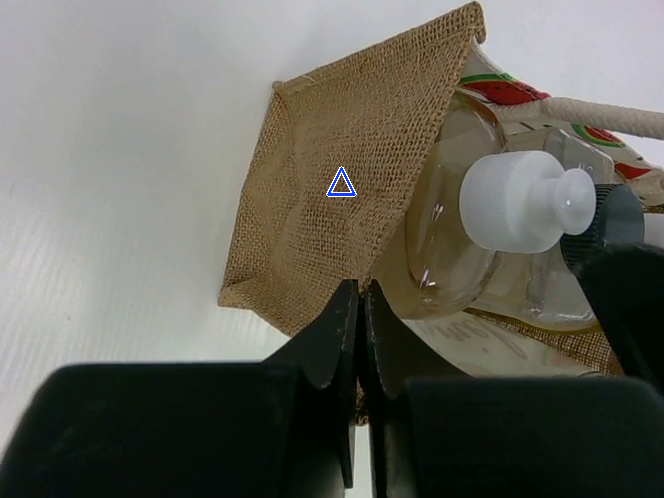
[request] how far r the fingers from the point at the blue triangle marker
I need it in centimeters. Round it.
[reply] 4
